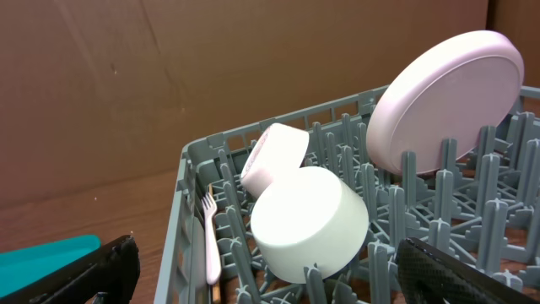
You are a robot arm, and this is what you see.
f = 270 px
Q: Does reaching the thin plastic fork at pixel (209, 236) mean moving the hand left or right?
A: left
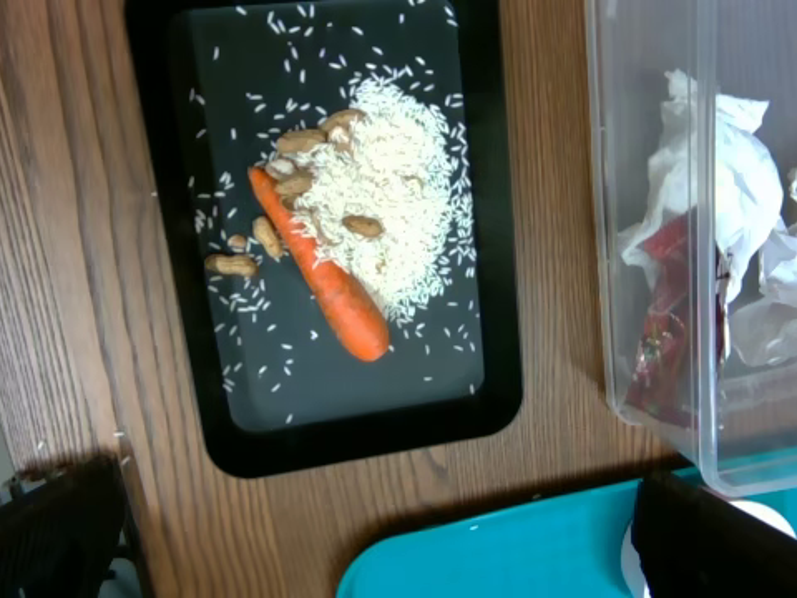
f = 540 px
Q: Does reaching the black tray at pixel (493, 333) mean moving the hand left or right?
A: right
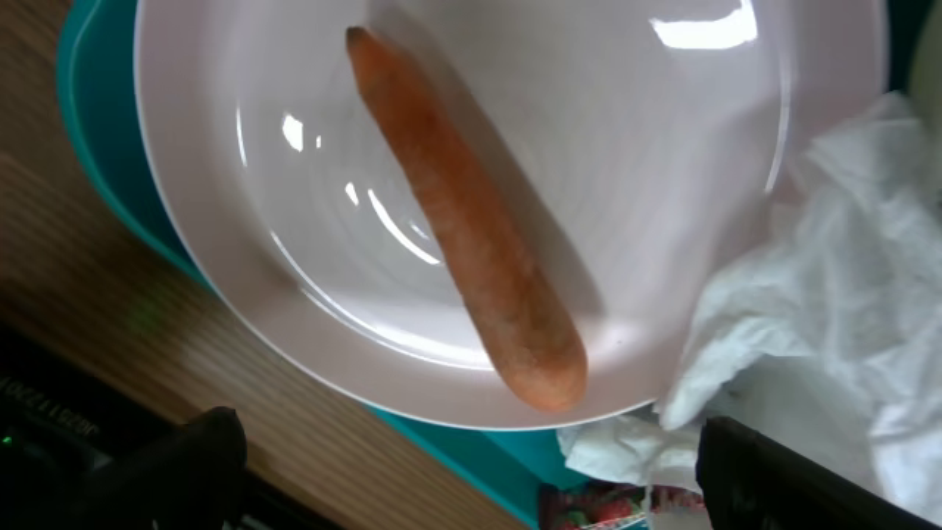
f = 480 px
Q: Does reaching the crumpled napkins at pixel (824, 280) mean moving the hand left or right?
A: right
